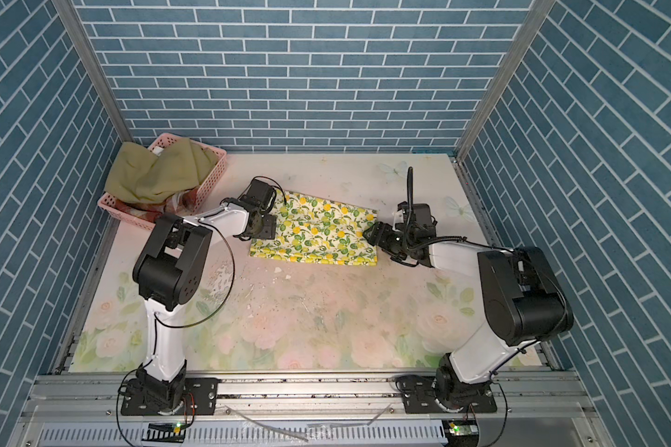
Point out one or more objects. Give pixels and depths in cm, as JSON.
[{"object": "pink perforated plastic basket", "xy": [105, 202], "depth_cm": 102.2}, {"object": "aluminium base rail", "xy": [319, 416], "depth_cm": 73.3}, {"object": "red patterned skirt", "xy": [181, 203], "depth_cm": 94.6}, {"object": "olive green skirt", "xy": [135, 173], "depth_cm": 108.8}]
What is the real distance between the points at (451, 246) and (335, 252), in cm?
37.9
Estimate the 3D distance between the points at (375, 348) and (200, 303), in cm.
45.1
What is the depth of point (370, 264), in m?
0.958
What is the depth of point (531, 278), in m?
0.531
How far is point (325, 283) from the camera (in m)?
0.930
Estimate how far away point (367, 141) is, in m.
1.246
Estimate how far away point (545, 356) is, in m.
0.843
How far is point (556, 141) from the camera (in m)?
0.841
